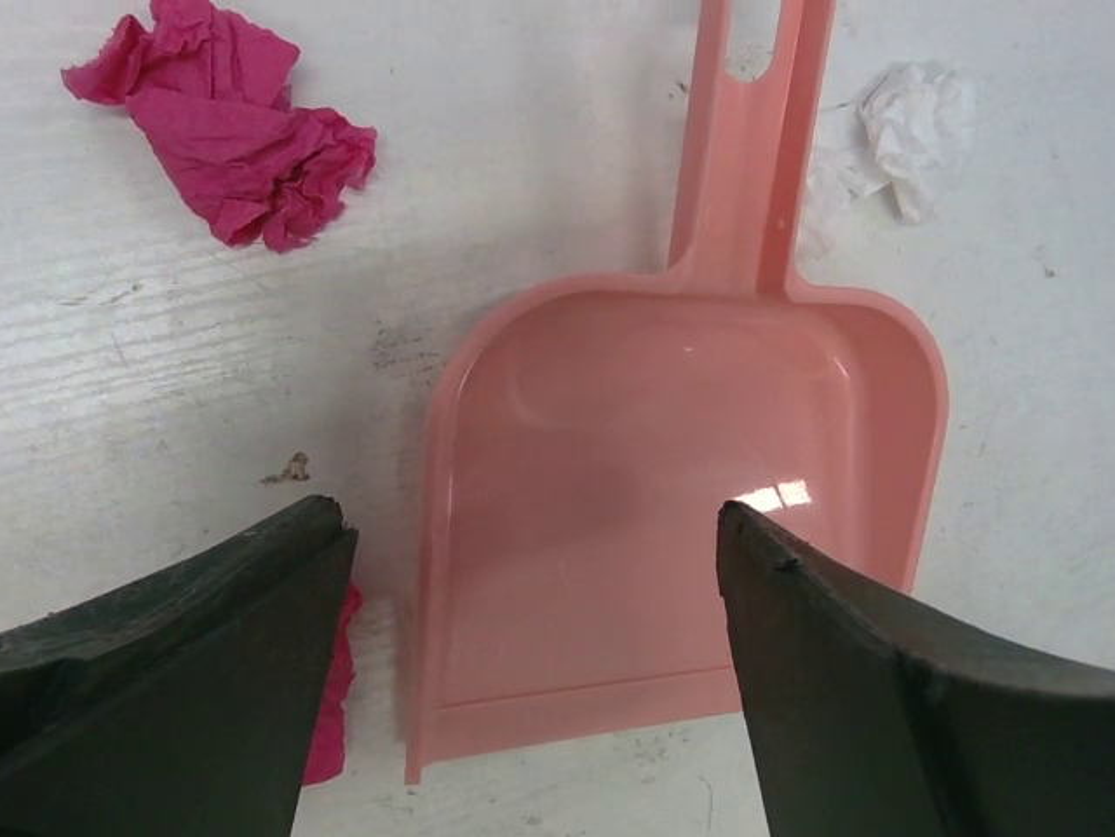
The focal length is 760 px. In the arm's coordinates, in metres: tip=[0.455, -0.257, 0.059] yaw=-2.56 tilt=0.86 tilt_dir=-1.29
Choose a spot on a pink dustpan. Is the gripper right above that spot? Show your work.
Pink dustpan: at (652, 396)
Where the gripper would land: (481, 483)
Error right in the picture: about 0.046 m
Error up in the picture: about 0.021 m
Picture right, in the arm's axes = (cos(yaw), sin(yaw)) = (cos(-2.56), sin(-2.56)) = (-0.836, -0.549)
Picture up, in the arm's axes = (-sin(yaw), cos(yaw)) = (0.549, -0.836)
Move = error right * picture right + error up * picture up = 0.046 * (-0.836, -0.549) + 0.021 * (0.549, -0.836) = (-0.027, -0.043) m
New position = tip + move = (0.455, -0.257) + (-0.027, -0.043) = (0.428, -0.300) m
Length of the move = sqrt((-0.027)^2 + (-0.043)^2) = 0.051 m
Lined up (within 0.02 m)? 0.051 >= 0.02, so no
